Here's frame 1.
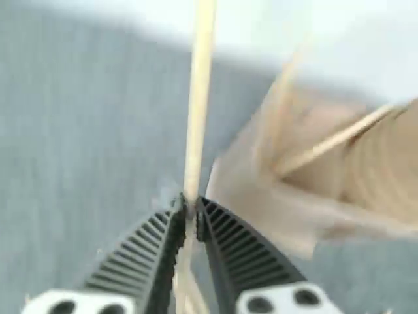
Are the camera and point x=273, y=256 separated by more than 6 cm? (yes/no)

yes

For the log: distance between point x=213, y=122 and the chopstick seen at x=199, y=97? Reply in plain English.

I get 25.6 cm.

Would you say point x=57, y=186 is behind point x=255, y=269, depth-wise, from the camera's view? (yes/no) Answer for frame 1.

yes

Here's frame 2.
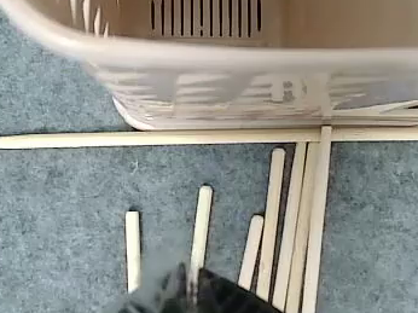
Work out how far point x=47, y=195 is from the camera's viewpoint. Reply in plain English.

Estimated at 23.1 cm.

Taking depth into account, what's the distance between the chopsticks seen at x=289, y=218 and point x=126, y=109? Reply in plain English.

approx 8.3 cm

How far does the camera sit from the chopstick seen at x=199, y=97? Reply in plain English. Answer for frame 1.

Approximately 10.4 cm.

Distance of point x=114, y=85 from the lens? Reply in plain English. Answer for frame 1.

Roughly 34.1 cm.

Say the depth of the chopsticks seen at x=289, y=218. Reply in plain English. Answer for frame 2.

23.2 cm from the camera.

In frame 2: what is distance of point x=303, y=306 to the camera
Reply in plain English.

23.0 cm or so.

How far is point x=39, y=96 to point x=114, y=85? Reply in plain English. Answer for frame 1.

7.9 cm

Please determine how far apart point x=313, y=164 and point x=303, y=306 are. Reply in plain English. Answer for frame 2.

Roughly 6.1 cm in a straight line.

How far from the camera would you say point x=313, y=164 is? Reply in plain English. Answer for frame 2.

Estimated at 23.3 cm.

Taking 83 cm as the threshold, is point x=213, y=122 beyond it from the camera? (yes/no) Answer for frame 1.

no

